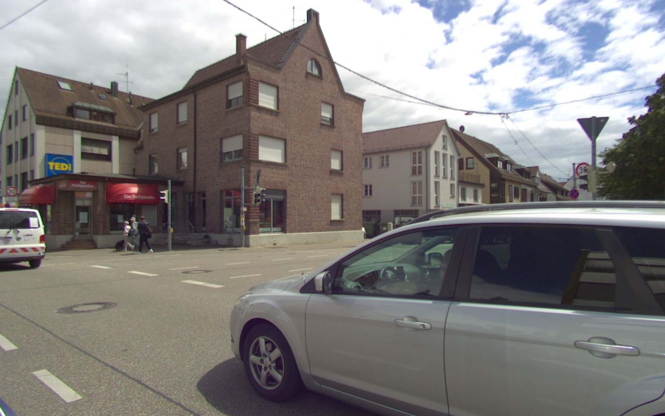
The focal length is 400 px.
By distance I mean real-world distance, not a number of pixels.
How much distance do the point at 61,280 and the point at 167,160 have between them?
18.5 m

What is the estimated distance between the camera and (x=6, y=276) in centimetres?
1073

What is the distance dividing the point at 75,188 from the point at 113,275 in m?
13.3

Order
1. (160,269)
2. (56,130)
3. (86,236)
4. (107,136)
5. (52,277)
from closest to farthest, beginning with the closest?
(52,277) < (160,269) < (86,236) < (56,130) < (107,136)

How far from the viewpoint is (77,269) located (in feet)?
40.9

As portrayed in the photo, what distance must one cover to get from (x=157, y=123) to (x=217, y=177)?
870cm

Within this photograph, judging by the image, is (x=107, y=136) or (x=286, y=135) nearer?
(x=286, y=135)

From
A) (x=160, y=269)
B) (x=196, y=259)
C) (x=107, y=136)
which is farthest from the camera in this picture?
(x=107, y=136)

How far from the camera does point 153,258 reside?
16.3 m

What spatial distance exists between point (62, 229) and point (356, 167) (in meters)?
18.7

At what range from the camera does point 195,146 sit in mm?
24746

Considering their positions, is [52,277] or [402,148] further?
[402,148]

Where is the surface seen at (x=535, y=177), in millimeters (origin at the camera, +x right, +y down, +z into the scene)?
(31084, -4500, 62744)

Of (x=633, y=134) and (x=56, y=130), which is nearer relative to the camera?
(x=56, y=130)

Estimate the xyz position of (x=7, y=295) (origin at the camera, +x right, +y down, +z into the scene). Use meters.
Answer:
(-6.39, 1.67, 7.60)

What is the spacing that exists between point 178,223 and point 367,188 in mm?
19417

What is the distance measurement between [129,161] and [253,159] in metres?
23.4

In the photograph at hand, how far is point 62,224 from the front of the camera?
71.0 feet

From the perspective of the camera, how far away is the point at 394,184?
37279 mm

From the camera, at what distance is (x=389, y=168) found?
1480 inches

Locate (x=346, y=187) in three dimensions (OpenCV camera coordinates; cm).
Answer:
(97, -141, 2801)

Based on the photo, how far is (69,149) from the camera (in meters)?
34.1

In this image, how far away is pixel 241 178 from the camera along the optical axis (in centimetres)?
2173
